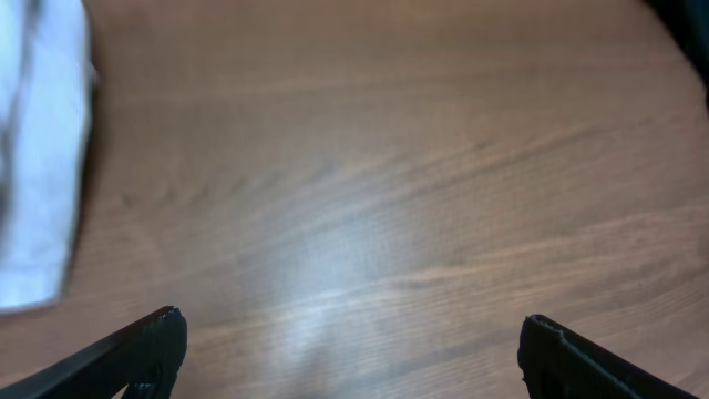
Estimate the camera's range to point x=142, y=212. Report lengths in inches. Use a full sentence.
Relative to the camera, point x=142, y=212 sits at a depth of 12.0 inches.

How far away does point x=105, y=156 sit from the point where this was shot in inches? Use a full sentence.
From where the picture was taken, point x=105, y=156 is about 12.3 inches away.

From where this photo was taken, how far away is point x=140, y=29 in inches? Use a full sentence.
The estimated depth of point x=140, y=29 from the camera is 14.3 inches.

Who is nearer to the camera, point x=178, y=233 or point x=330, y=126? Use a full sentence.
Comparing point x=178, y=233 with point x=330, y=126, the nearer to the camera is point x=178, y=233.

